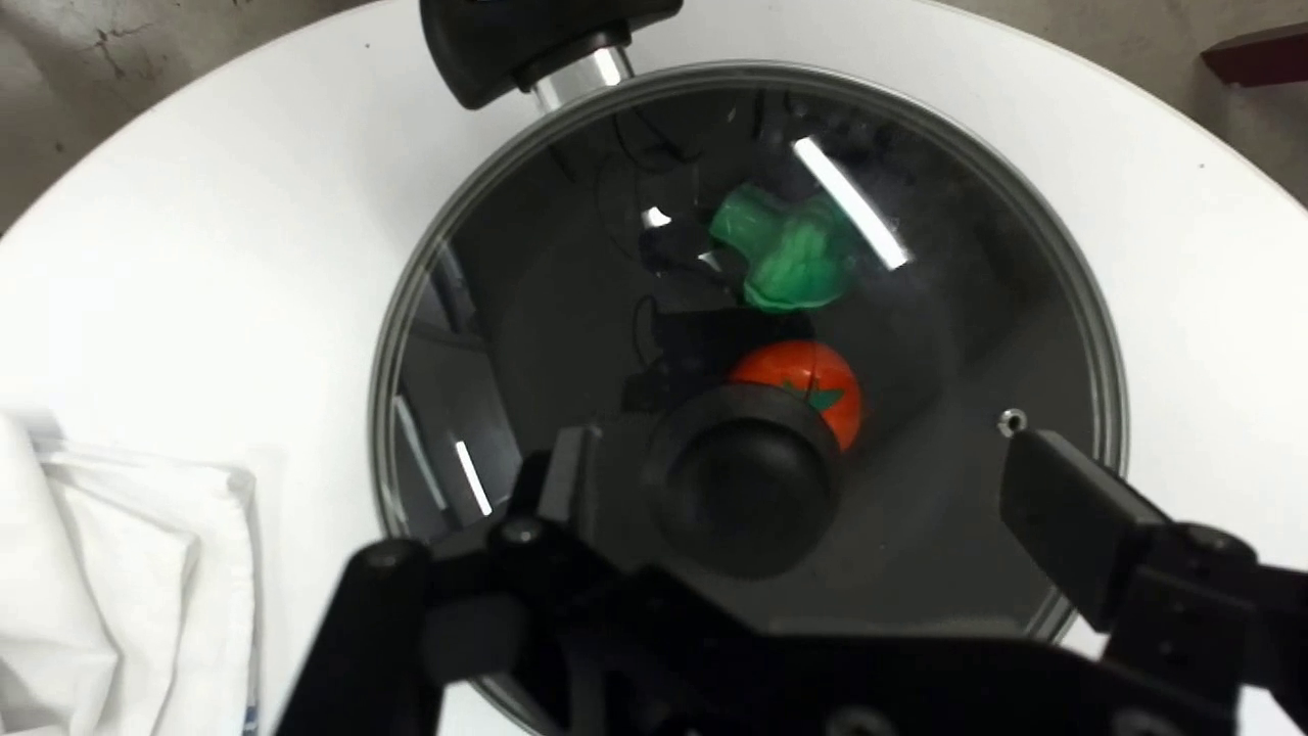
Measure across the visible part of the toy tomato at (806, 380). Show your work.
Physical size: about 5.7 cm
Edges: (756, 350), (862, 415)
Size in pixels = sqrt((862 - 756)^2 + (415 - 350)^2) = 124 px
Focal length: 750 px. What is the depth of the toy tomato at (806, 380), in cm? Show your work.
Depth = focal length * physical size / size in pixels = 750 * 5.7 / 124 = 34.5 cm
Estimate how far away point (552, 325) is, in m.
0.348
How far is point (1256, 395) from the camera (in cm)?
34.2
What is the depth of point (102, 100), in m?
1.153
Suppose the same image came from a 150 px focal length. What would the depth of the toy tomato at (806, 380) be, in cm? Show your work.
Depth = focal length * physical size / size in pixels = 150 * 5.7 / 124 = 6.9 cm
